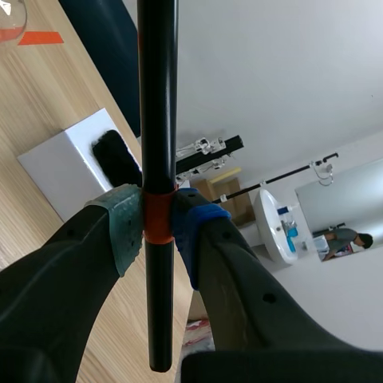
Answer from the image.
Is the long black rod seen at (156, 120) farther from the camera than the fur seen at (115, 155), or is it the other way around?
The fur
Compare the point at (207, 30) with the point at (38, 103): which one is closer to the camera?
The point at (38, 103)
How much distance separates the camera from the point at (108, 182)?
0.36 m
From the camera's point of view, which is nearer: the point at (191, 323) or the point at (317, 192)?
The point at (191, 323)
Give me the depth of the point at (358, 335).
2.03 m
Are the camera and the point at (267, 223) separated by more than 2.9 m? (yes/no)
No
